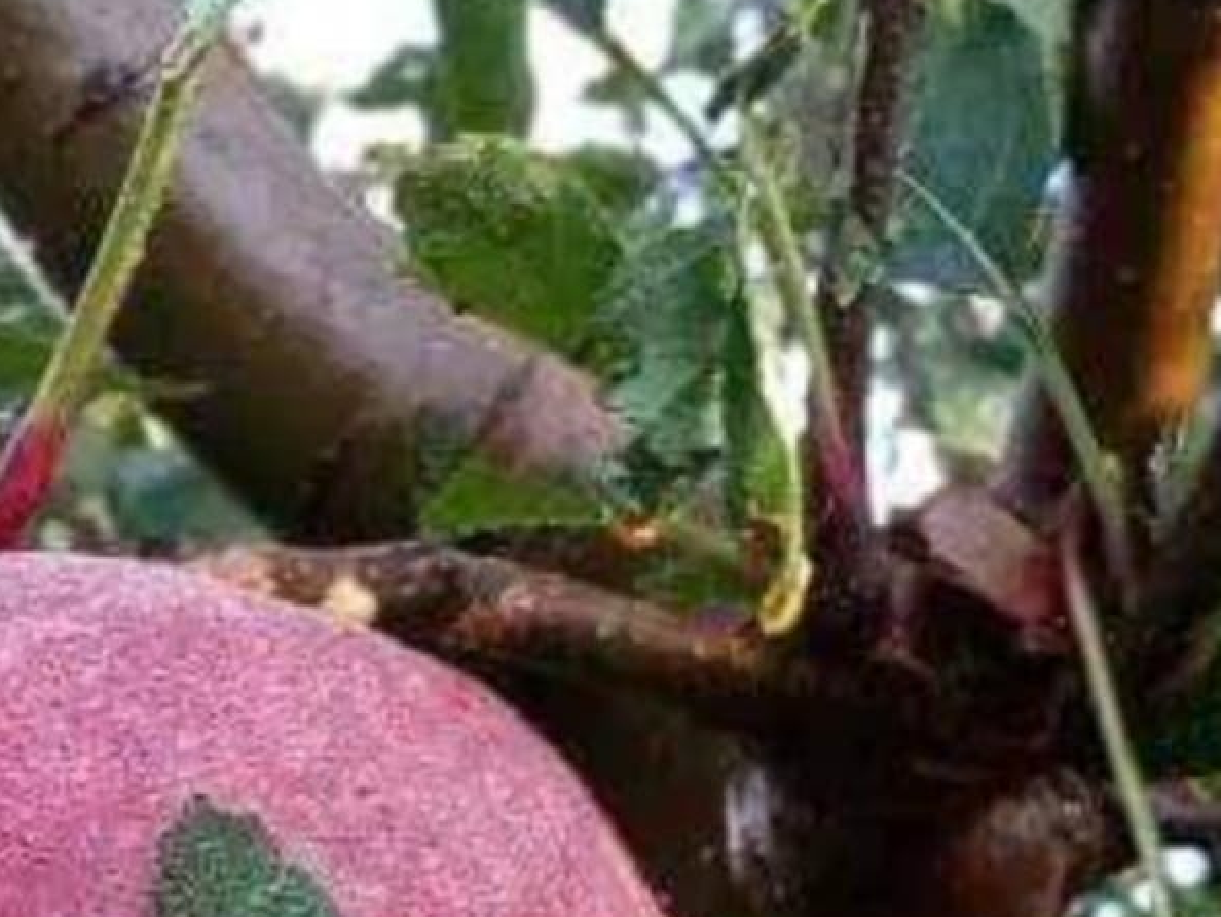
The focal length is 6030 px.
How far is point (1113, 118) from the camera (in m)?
0.395
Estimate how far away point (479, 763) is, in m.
0.327
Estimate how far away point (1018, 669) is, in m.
0.385
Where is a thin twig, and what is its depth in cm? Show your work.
Location: (572, 630)
Edges: (202, 564), (913, 714)
Size in the image = √((913 - 202)² + (714 - 564)²) = 727 px
Real size ≈ 4.3 cm
Depth = focal length × real size / size in the image = 6030 × 4.3 / 727 = 35.7 cm
